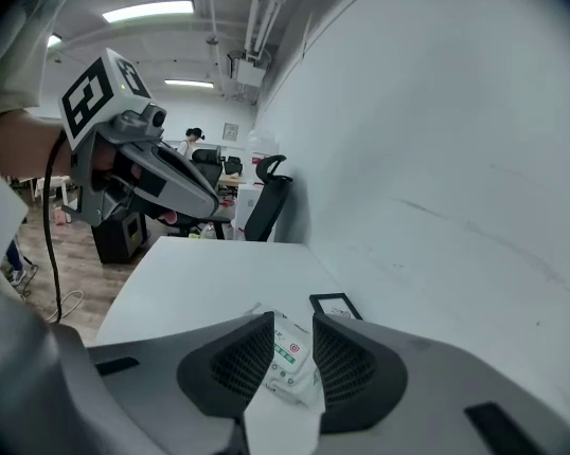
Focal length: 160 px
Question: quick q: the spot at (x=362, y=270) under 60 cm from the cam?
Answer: yes

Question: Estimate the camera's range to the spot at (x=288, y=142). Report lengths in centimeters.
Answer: 115.7 cm

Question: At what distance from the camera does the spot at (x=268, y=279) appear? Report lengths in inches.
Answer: 18.2 in

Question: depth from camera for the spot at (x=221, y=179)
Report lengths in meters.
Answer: 2.409 m

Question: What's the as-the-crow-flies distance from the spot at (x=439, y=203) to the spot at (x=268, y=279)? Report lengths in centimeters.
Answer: 45.9 cm

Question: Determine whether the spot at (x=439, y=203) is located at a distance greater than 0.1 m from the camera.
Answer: yes

